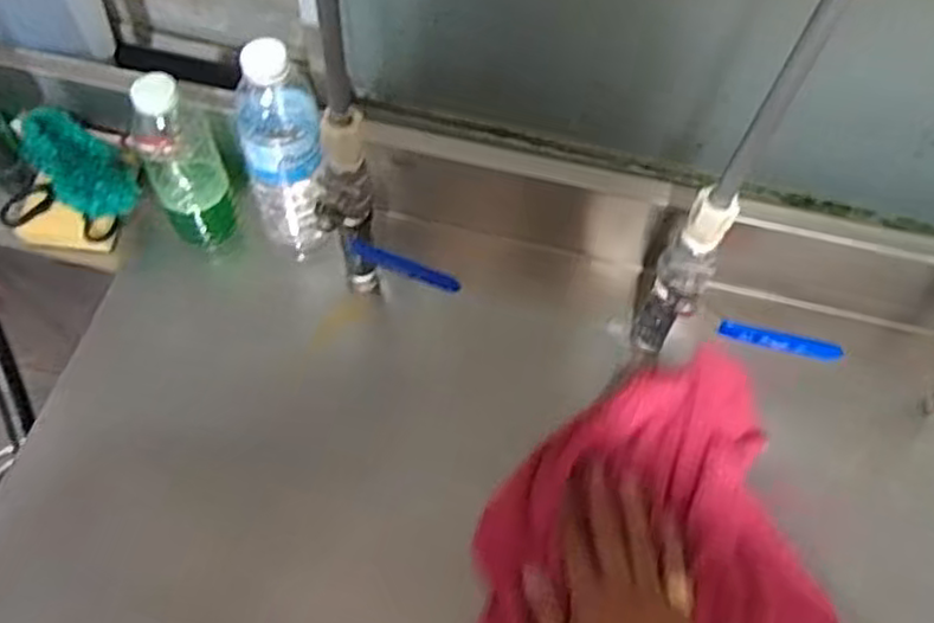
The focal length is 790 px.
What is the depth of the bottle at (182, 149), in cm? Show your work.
Endpoints: (143, 74), (218, 247)
Physical size ≈ 15.6 cm
Size in pixels = √((218 - 143)² + (247 - 74)²) = 189 px
Distance = focal length · physical size / size in pixels = 790 · 15.6 / 189 = 65.2 cm
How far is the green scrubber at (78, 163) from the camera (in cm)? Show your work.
Endpoints: (16, 124), (136, 207)
Physical size ≈ 12.6 cm
Size in pixels = √((136 - 16)² + (207 - 124)²) = 146 px
Distance = focal length · physical size / size in pixels = 790 · 12.6 / 146 = 68.2 cm
